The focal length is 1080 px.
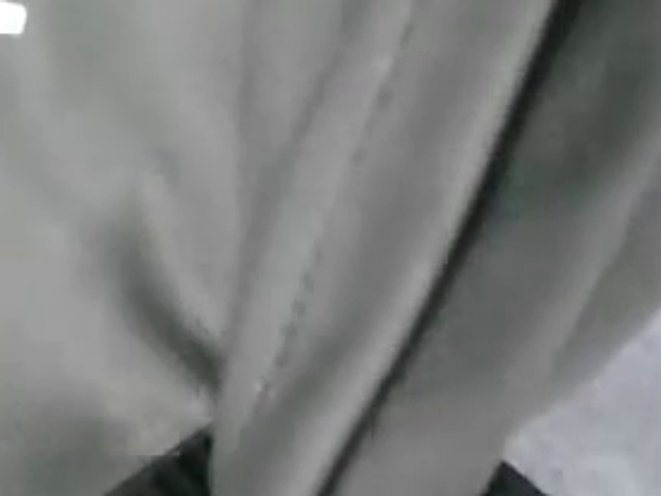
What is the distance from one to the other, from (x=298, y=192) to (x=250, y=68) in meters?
0.017

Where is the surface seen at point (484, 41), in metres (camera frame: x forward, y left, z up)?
(0.122, -0.018, 0.024)

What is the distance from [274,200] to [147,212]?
0.016m

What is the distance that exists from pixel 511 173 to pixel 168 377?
0.051 meters

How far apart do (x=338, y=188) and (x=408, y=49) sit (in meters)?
0.018

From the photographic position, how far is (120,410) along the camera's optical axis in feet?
0.463

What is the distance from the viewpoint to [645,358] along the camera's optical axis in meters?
0.160

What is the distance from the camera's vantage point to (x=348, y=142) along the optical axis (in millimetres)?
127

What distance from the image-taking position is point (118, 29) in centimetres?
13.2

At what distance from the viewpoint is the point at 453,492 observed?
0.408 feet

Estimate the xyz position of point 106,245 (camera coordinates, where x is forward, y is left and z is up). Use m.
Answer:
(0.136, 0.028, 0.000)

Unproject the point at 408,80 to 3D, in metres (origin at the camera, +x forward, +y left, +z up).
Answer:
(0.125, -0.009, 0.020)

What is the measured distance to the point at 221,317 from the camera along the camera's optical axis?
13.8 cm

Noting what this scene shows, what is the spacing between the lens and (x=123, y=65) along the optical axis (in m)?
0.132

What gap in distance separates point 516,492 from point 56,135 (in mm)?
69

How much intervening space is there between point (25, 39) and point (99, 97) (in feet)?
0.035

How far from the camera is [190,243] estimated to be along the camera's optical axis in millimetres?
136

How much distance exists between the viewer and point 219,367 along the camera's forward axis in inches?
5.51
